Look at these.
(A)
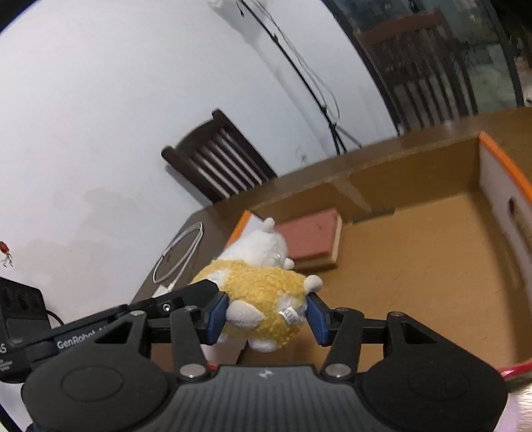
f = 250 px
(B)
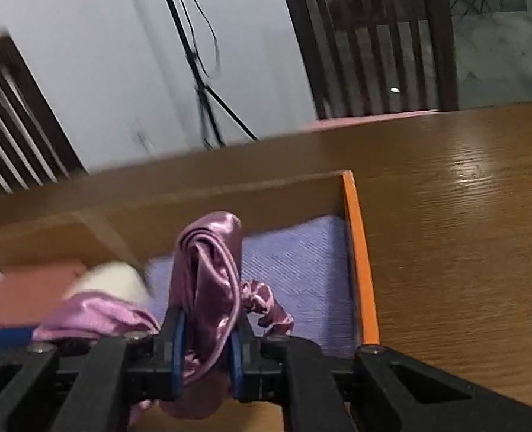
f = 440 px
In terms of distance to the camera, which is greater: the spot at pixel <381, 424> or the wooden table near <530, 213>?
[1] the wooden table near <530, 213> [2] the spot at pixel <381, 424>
1

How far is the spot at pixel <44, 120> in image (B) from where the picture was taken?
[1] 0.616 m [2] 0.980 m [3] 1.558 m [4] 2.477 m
2

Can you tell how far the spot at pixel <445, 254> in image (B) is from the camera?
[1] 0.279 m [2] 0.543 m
1

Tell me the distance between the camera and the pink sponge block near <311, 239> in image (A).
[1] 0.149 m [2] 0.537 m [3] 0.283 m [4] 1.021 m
3

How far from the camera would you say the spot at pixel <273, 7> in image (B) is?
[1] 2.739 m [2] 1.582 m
2

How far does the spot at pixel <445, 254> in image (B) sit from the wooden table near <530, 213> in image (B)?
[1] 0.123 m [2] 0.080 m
2

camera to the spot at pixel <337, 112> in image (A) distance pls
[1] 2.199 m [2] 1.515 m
2

